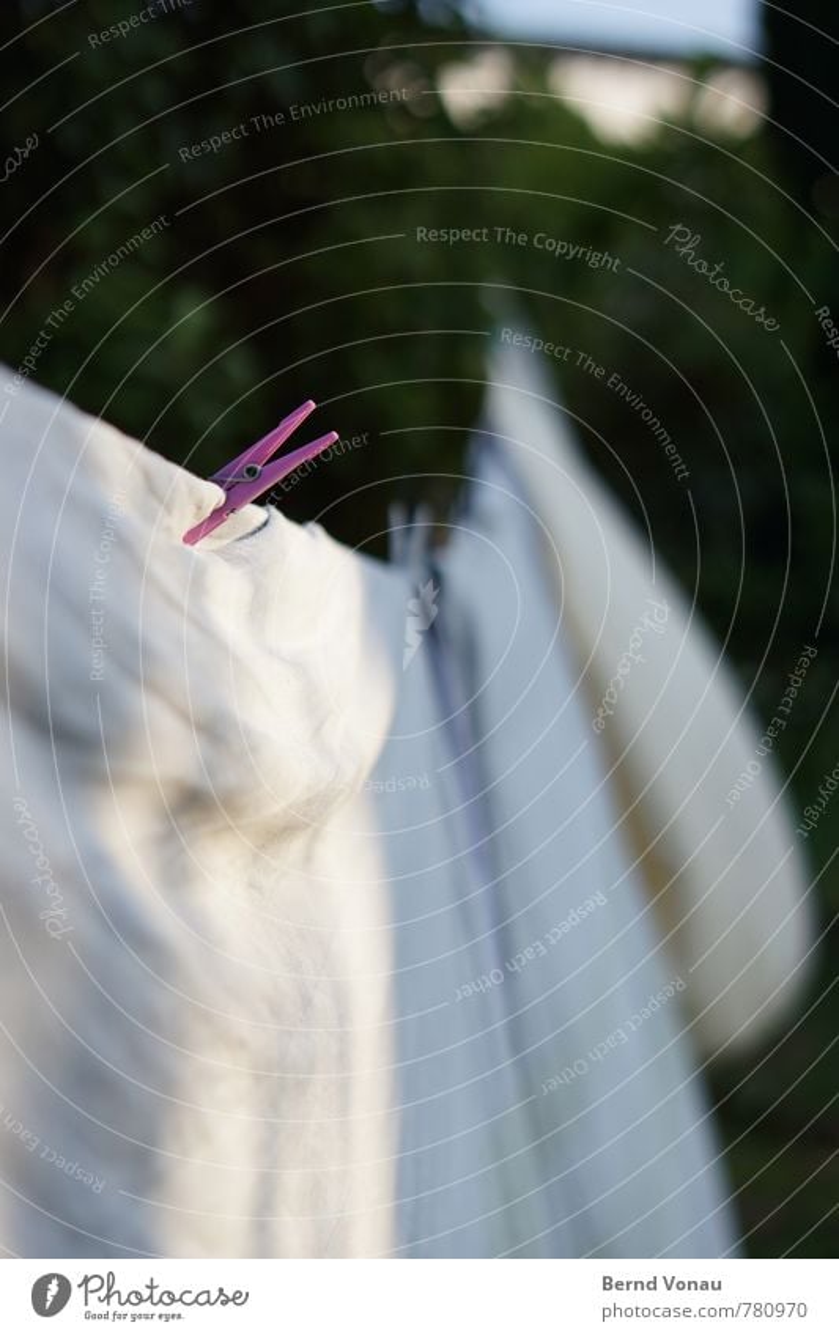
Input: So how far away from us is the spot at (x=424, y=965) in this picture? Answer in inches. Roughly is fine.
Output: It's roughly 43 in from the lens.
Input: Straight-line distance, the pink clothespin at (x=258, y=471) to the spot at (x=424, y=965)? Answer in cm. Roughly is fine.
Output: They're about 24 cm apart.
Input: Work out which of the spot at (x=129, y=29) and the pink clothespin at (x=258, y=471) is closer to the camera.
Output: Looks like the pink clothespin at (x=258, y=471).
